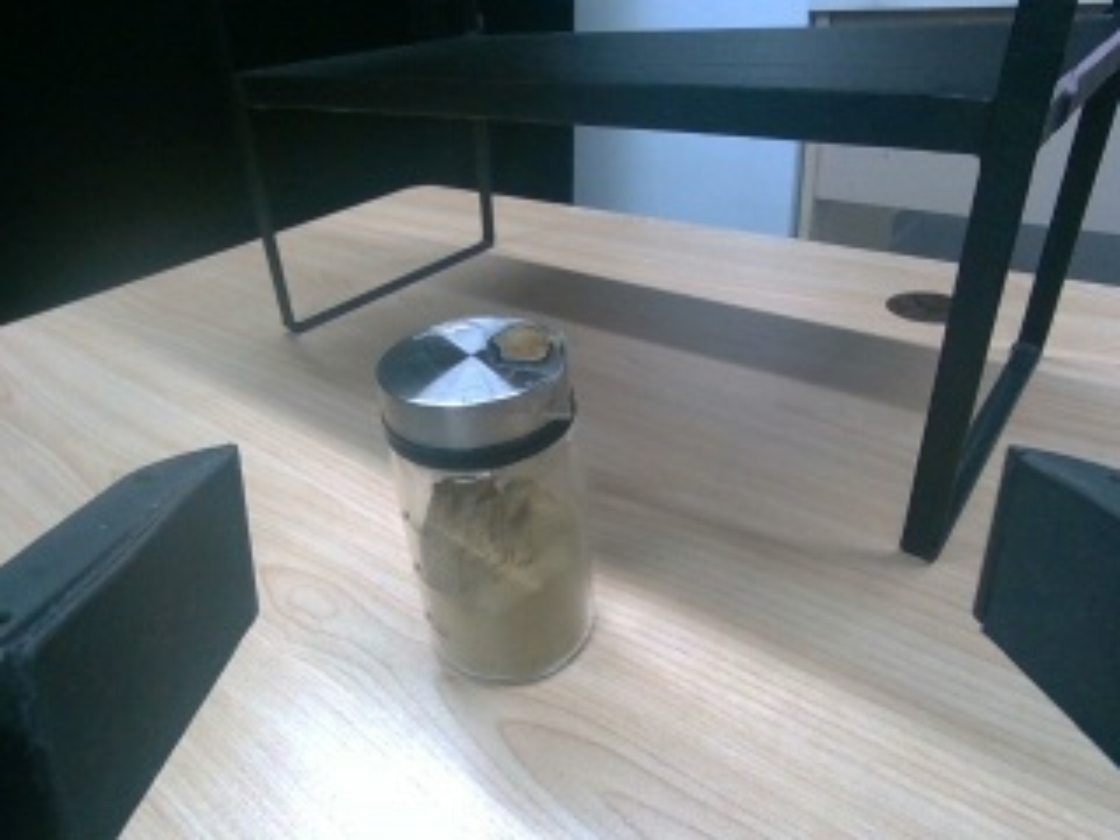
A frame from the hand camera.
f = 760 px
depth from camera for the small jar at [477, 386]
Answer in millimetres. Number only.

270

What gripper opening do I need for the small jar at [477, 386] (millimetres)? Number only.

65

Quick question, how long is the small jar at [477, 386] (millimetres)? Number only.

147

